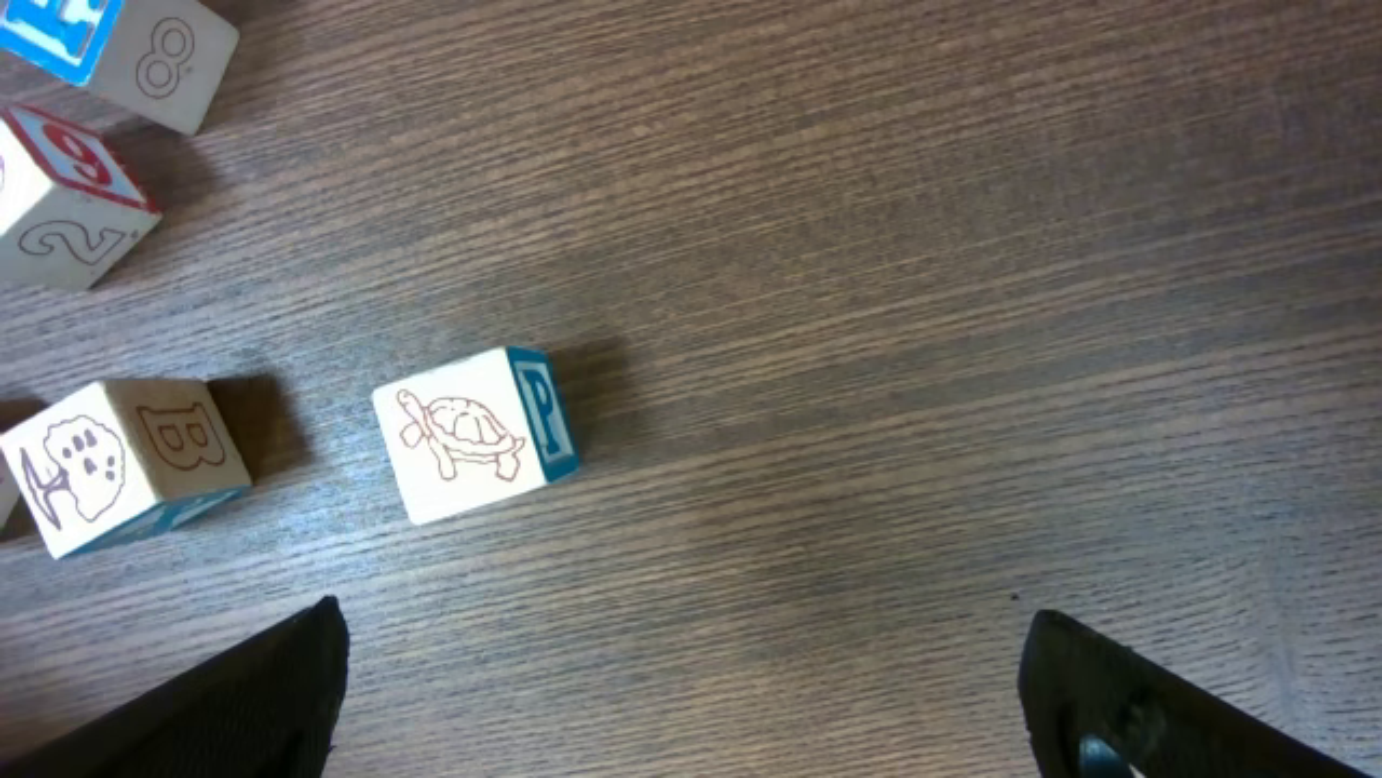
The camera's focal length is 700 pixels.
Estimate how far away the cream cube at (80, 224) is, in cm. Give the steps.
Real size ≈ 3.9 cm
Endpoints: (80, 128), (80, 288)
Size in pixels = 288 - 128 = 160 px
Distance from the camera = focal length × real size / size in pixels = 700 × 3.9 / 160 = 17.1 cm
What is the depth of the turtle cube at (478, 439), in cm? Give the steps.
Real size ≈ 2.9 cm
Endpoints: (454, 364), (498, 500)
Size in pixels = √((498 - 454)² + (500 - 364)²) = 143 px
Distance from the camera = focal length × real size / size in pixels = 700 × 2.9 / 143 = 14.2 cm
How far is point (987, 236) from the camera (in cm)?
16.2
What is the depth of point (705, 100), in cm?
16.8
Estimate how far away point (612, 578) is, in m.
0.170
